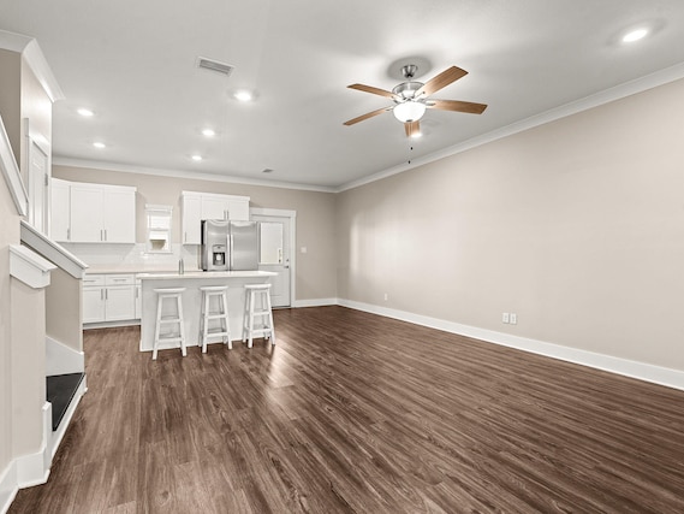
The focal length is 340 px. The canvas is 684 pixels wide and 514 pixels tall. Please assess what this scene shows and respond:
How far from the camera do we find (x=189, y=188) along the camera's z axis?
651 centimetres

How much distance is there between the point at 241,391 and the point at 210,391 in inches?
10.1

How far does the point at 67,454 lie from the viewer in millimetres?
1944

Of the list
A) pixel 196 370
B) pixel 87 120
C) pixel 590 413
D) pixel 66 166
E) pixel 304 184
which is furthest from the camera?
pixel 304 184

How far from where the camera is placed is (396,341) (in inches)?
183

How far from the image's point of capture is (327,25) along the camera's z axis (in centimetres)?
252

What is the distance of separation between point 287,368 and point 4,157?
2.71 metres

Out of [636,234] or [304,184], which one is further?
[304,184]

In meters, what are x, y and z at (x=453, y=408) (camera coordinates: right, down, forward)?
(0.84, 1.15, 2.65)

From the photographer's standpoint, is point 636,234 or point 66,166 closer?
point 636,234

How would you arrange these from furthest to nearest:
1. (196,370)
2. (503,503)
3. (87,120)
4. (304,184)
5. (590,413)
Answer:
(304,184)
(87,120)
(196,370)
(590,413)
(503,503)

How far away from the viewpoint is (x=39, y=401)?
174 centimetres

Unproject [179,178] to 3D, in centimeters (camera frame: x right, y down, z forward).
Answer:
(-311, -149, 642)

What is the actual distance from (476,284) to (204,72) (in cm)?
418

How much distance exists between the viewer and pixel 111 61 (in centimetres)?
289

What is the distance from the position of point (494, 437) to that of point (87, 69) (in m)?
4.39

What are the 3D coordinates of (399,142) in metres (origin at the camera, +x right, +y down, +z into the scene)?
(0.84, -1.68, 5.09)

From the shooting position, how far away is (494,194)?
4.70 metres

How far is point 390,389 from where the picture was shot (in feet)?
9.81

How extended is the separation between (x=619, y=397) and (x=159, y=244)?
22.0ft

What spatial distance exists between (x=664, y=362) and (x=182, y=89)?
524 cm

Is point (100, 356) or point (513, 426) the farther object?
point (100, 356)

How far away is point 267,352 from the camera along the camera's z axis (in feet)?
13.4
